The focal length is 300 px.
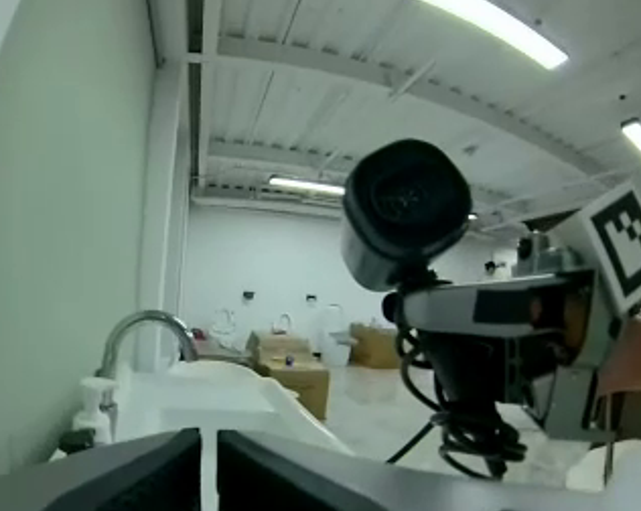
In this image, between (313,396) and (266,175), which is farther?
(266,175)

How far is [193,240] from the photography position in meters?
4.513

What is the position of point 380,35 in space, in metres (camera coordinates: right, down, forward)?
(0.544, -1.624, 2.158)

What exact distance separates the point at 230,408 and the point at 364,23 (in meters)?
2.519

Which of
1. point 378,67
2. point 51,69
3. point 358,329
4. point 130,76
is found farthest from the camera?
point 358,329

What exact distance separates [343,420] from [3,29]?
322.4 centimetres

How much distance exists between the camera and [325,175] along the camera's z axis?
14.492 feet

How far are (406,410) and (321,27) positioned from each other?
358.1cm

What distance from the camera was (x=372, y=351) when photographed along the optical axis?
5150mm

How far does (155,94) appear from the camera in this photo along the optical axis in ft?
5.698

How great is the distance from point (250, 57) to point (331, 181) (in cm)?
264.7

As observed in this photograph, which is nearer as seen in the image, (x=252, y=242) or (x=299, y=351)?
(x=299, y=351)

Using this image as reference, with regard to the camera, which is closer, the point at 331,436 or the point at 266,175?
the point at 331,436

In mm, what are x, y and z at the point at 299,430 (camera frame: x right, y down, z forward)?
(-29, 409, 665)

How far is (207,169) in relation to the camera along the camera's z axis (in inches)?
165.02

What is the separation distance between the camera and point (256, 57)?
2080 millimetres

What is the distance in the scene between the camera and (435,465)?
6.691ft

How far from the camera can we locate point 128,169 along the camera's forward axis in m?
1.184

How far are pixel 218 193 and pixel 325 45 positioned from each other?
9.848 ft

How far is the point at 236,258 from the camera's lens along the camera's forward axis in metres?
4.733

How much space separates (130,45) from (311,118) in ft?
8.095

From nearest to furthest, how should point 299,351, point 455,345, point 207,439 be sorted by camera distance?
point 455,345 < point 207,439 < point 299,351

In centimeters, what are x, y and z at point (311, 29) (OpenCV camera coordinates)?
(4.1, -165.8, 206.4)
